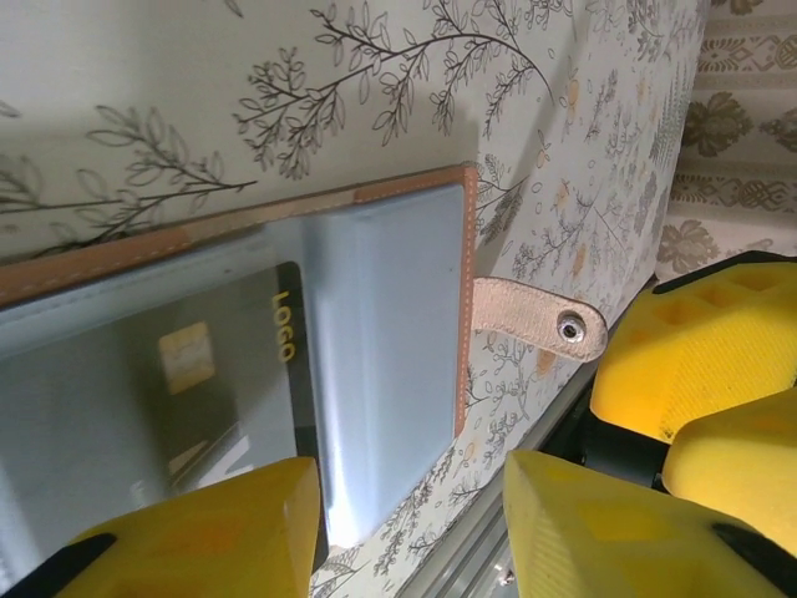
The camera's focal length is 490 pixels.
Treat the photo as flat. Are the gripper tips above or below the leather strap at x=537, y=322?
Below.
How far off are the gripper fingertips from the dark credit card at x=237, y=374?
3.9 cm.
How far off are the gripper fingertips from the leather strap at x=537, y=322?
9.6 cm.
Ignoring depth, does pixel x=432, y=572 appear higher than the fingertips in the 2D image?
No.
